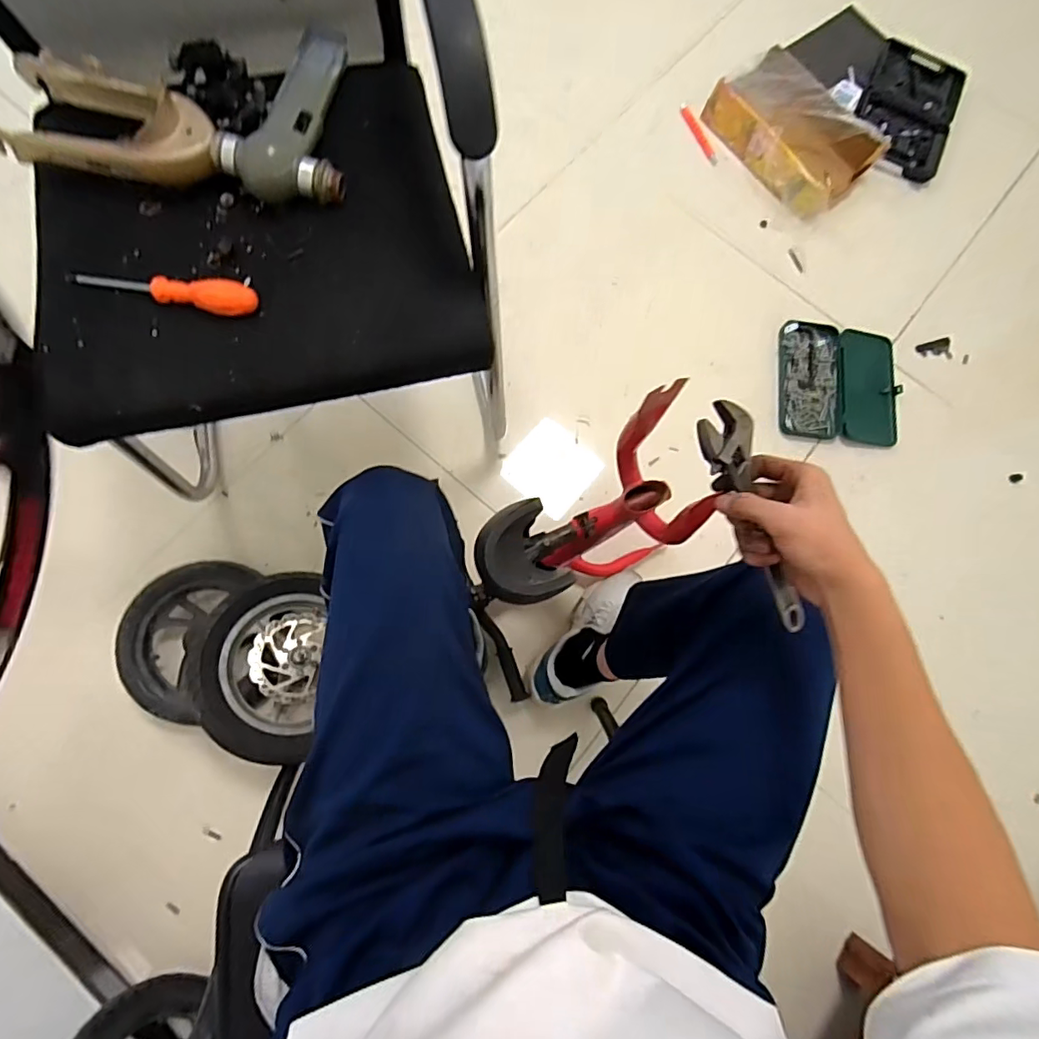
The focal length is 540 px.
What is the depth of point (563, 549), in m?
0.49
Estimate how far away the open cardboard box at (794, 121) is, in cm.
119.1
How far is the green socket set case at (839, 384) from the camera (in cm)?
111.6
